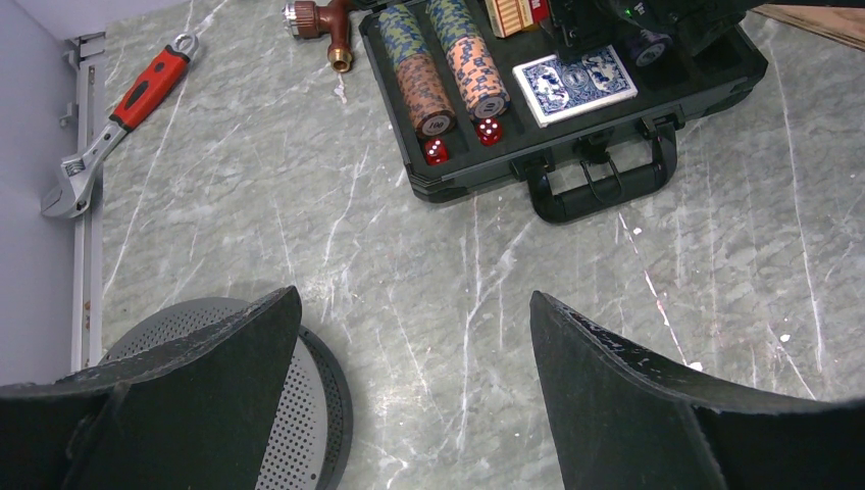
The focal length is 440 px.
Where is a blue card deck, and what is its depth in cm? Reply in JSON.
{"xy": [571, 89], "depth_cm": 38.7}
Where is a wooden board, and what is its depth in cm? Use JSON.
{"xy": [833, 22], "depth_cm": 43.9}
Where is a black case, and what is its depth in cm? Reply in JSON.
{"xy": [689, 87], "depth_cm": 38.3}
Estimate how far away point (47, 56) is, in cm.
54.3
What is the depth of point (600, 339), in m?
0.100
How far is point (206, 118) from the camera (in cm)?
49.0
